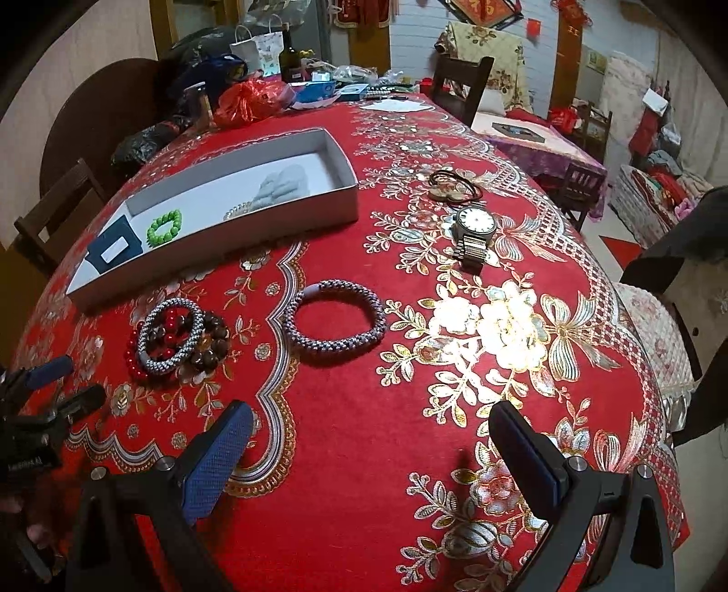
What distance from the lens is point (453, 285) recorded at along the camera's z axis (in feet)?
0.602

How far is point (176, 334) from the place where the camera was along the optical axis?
0.160 metres

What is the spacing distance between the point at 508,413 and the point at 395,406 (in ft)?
0.195

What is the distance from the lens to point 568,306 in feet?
0.555

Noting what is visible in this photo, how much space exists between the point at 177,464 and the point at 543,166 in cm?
203.6

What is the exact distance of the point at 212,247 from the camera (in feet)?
0.682

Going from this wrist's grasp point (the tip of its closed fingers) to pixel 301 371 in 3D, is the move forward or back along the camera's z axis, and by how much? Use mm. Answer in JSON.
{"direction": "forward", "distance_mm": 23}

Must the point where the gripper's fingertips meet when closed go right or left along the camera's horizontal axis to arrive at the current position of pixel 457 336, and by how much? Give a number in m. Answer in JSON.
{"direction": "right", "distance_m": 0.053}

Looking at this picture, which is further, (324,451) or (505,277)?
(505,277)

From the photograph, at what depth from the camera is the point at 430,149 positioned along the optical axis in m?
0.337

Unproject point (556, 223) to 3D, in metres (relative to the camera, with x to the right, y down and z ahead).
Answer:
(0.197, -0.103, 0.229)

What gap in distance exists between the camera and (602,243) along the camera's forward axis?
54.55 inches

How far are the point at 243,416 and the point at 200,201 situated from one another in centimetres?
31.6

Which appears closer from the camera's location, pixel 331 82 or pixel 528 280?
pixel 528 280

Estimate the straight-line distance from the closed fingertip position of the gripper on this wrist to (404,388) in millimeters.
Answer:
24

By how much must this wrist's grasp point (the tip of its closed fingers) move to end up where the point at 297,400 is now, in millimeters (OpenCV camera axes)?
(-37, 5, 13)

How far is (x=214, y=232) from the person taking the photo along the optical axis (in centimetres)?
19.5

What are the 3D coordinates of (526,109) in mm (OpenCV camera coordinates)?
(1633, -2184, 1881)

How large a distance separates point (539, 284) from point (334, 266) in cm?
15.6

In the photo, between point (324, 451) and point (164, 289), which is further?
point (164, 289)

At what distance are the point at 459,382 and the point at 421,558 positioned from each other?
3.70 inches

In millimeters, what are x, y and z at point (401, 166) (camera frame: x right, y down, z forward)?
(43, -189, 299)

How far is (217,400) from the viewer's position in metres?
0.143

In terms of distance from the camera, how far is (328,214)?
0.714ft

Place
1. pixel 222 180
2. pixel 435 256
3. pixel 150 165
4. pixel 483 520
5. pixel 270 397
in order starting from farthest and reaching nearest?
pixel 150 165 > pixel 222 180 > pixel 435 256 > pixel 270 397 > pixel 483 520

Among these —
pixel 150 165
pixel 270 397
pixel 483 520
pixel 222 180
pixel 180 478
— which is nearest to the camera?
pixel 180 478

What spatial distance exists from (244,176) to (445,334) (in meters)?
0.330
